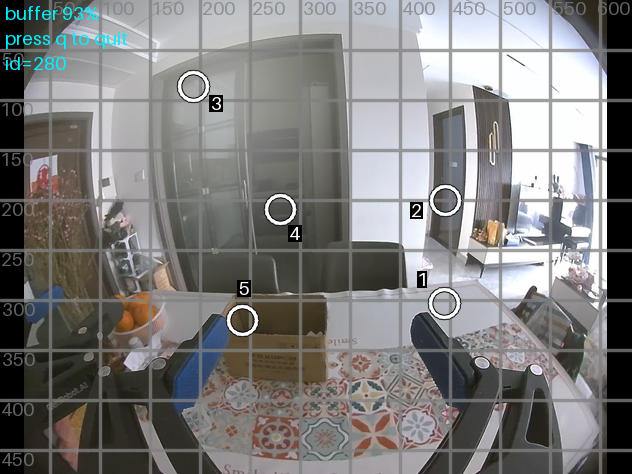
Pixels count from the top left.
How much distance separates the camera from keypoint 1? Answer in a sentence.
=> Along the camera's viewing axis, keypoint 1 is 67.5 centimetres out.
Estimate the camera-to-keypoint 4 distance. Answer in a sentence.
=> The estimated depth of keypoint 4 from the camera is 343.1 centimetres.
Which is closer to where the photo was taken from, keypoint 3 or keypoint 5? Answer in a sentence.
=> In the comparison between keypoint 3 and keypoint 5, the closer to the camera is keypoint 5.
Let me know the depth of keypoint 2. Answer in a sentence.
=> The z-distance from the camera to keypoint 2 is 333.8 centimetres.
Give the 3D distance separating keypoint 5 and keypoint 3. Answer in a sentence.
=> A straight line from keypoint 5 to keypoint 3 would be 186.6 centimetres long.
